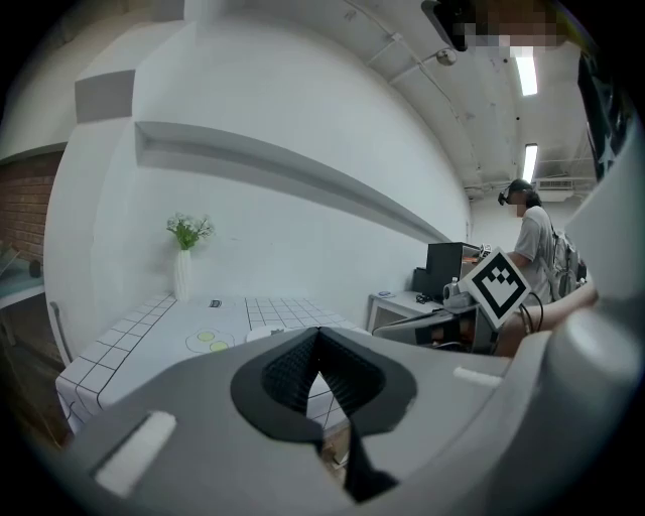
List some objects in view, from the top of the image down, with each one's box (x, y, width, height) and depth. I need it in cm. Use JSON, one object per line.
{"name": "green plant", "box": [166, 213, 49, 37], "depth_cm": 45.2}
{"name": "white vase", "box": [173, 250, 18, 52], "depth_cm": 47.5}
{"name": "white desk", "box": [367, 291, 75, 43], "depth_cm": 98.3}

